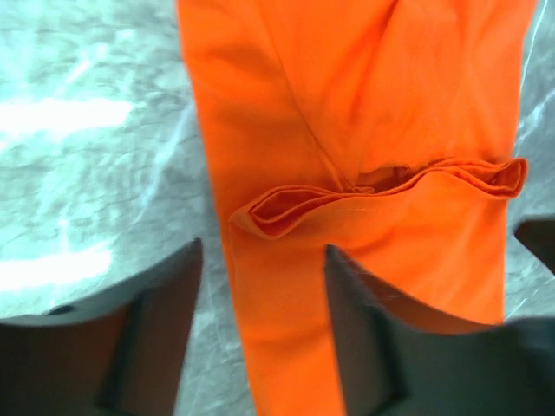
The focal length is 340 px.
[INFO] lateral correction for the orange cloth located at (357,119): right
[INFO] end effector to the orange cloth axial: 8.8 cm
